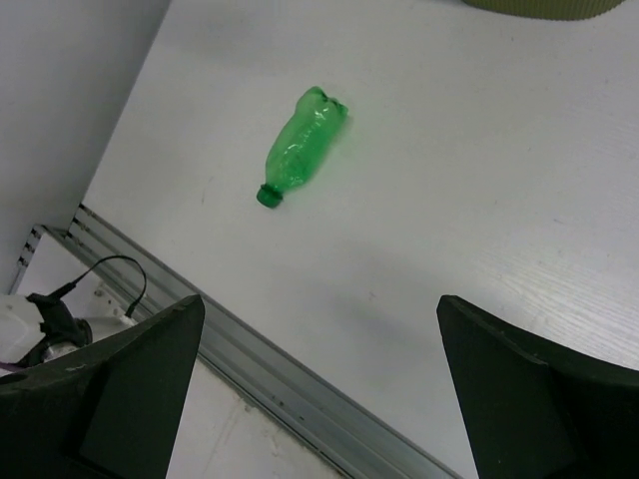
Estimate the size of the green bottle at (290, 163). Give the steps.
True span ≈ 15.2 cm
Edges: (267, 205), (328, 98)
Span in the image = √((328 - 267)² + (205 - 98)²) = 123 px
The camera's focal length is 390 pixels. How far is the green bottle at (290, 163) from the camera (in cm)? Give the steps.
Distance from the camera = focal length · true span / span in the image = 390 · 15.2 / 123 = 48.2 cm
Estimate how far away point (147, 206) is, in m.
0.633
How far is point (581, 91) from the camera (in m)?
0.396
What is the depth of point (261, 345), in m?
0.506
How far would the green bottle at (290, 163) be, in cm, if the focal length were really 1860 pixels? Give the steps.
Distance from the camera = focal length · true span / span in the image = 1860 · 15.2 / 123 = 229.9 cm
